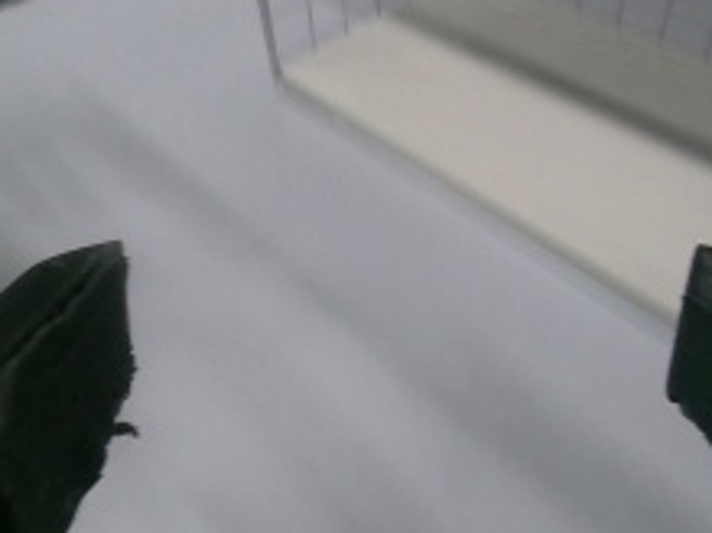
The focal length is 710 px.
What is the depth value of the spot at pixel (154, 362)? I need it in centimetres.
It's about 27.8 cm away.
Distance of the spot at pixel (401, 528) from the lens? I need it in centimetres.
Roughly 23.0 cm.
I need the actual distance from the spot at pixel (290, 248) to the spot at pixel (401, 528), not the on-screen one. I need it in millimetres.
I'd say 132 mm.
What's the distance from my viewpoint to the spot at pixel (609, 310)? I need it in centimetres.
It's 28.1 cm away.
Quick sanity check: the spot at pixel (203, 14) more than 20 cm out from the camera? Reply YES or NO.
YES
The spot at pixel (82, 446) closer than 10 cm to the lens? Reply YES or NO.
YES
